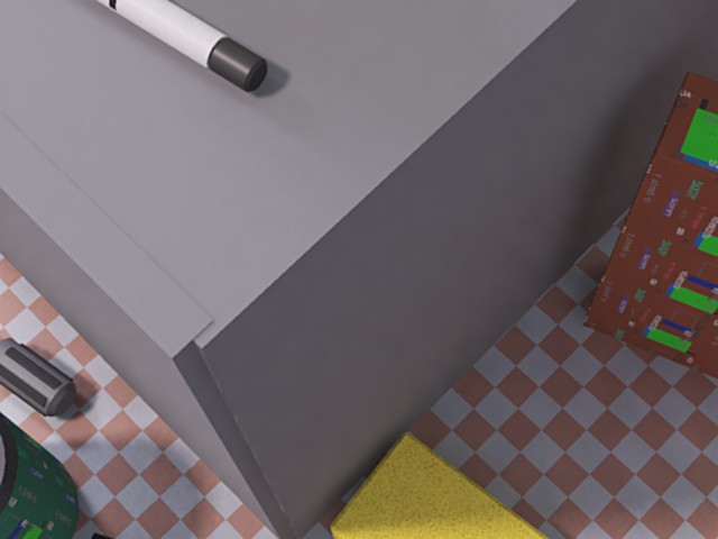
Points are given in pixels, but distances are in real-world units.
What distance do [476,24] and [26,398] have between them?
36.5cm

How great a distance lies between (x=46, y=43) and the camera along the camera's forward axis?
0.344 metres

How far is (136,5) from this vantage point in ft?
1.103

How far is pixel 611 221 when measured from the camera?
2.107 feet

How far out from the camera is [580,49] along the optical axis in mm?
380

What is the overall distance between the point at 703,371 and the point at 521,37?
32.6cm

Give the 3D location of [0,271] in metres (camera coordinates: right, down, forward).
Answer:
(-0.201, 0.001, 0.653)

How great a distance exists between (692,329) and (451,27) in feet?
0.937

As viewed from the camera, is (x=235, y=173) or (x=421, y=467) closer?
(x=235, y=173)

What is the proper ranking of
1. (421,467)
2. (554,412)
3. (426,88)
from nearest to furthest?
1. (426,88)
2. (421,467)
3. (554,412)

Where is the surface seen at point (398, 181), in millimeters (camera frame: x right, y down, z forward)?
(11, -25, 334)

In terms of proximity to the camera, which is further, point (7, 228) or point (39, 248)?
point (7, 228)

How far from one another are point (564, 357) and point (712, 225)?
0.164 meters

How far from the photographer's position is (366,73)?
336 mm

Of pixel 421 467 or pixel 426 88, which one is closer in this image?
pixel 426 88

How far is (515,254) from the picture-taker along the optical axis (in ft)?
1.688

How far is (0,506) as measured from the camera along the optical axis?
494 mm

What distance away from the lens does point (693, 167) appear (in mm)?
444

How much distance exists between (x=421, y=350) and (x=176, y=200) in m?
0.204

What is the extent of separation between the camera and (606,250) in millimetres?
643

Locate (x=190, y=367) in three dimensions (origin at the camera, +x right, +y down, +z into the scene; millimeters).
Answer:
(-46, 27, 320)

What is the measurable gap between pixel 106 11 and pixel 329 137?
0.080m

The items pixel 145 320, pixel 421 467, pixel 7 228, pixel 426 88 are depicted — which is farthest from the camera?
pixel 421 467
